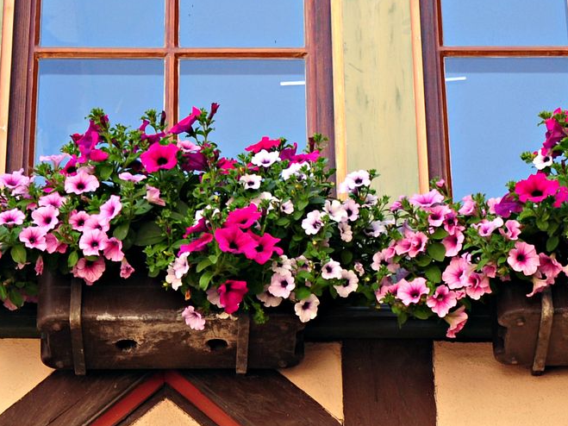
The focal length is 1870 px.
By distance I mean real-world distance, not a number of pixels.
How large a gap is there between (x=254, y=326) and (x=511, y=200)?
657 millimetres

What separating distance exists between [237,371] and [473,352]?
0.56 meters

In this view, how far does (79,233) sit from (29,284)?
20 centimetres

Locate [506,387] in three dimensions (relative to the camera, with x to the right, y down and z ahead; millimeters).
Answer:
(521, 409, 4460)

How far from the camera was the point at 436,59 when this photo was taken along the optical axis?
4.96m

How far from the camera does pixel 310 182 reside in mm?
4340

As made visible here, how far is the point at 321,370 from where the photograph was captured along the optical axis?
446 cm

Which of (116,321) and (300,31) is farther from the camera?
(300,31)

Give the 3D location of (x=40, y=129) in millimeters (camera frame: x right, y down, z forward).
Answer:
(-639, -218, 4889)

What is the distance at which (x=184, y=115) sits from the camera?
194 inches

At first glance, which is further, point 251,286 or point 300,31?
point 300,31

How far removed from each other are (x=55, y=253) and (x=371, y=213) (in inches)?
29.2

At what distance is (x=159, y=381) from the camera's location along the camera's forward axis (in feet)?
14.6

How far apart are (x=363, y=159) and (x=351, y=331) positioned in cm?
51

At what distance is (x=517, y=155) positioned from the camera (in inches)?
192

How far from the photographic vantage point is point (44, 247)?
4204 millimetres

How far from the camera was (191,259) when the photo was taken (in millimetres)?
4185

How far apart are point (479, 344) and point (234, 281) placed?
0.68 m

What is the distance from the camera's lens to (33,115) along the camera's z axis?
4.88 metres

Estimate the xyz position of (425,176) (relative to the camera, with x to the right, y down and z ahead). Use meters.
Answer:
(0.35, -0.09, 4.73)
